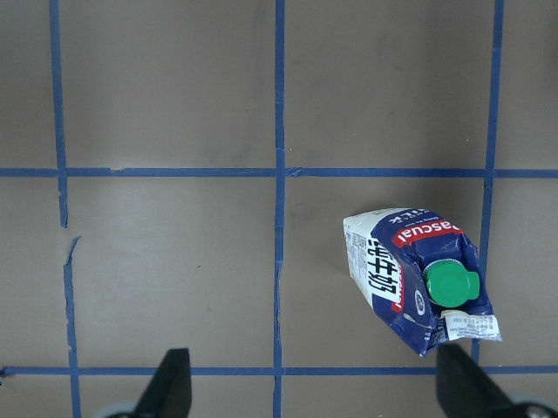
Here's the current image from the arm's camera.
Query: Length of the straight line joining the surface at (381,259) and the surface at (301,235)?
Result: They're about 0.135 m apart.
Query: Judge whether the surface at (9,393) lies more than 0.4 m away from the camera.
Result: yep
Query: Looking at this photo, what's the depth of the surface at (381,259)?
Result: Depth: 0.349 m.
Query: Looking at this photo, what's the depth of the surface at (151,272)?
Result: 0.471 m.
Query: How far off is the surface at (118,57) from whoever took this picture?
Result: Estimated at 0.439 m.
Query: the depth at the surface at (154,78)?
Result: That's 0.442 m.
